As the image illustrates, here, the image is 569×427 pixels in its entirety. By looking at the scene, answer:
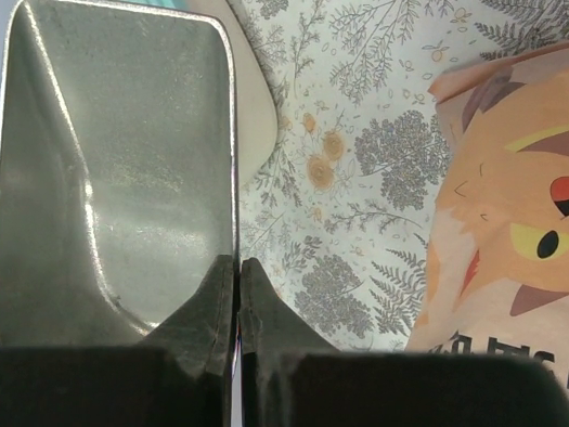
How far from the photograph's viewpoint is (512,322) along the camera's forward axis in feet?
0.718

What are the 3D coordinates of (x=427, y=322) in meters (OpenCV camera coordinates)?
(0.078, 0.060, 0.268)

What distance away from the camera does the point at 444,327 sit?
9.75 inches

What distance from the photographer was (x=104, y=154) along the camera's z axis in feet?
0.491

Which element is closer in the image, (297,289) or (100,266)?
(100,266)

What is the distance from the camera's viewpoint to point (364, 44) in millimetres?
414

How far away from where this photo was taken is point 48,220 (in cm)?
14.5

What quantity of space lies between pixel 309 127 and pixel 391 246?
0.150 meters

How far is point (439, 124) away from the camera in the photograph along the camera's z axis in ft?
1.256

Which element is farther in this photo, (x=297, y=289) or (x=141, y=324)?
(x=297, y=289)

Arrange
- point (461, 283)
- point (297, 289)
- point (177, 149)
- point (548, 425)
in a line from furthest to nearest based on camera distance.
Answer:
point (297, 289), point (461, 283), point (177, 149), point (548, 425)

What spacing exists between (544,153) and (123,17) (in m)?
0.205

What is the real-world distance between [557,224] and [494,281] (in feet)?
0.121

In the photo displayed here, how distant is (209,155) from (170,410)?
0.115m

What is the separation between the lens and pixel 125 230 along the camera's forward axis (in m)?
0.161

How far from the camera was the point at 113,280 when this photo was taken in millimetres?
166

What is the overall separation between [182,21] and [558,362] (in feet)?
0.659

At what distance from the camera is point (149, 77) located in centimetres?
13.1

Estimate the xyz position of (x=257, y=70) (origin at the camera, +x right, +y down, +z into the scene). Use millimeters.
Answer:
(-31, -159, 520)

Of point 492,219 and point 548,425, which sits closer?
point 548,425

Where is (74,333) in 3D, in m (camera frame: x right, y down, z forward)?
(-0.073, 0.041, 0.156)

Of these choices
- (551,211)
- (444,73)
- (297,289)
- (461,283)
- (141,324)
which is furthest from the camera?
(297,289)

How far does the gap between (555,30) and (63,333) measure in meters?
0.324
